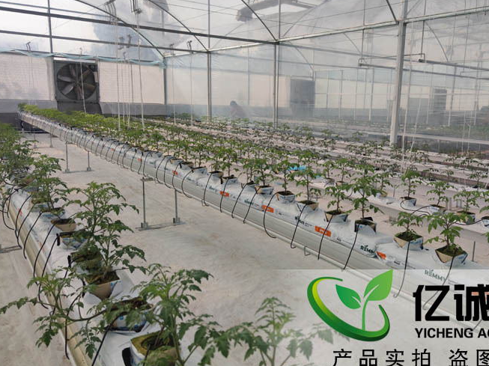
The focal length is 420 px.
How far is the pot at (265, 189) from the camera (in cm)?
307.2
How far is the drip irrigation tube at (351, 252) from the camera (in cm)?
228.6
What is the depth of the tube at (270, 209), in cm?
274.9
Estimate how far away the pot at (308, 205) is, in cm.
267.2
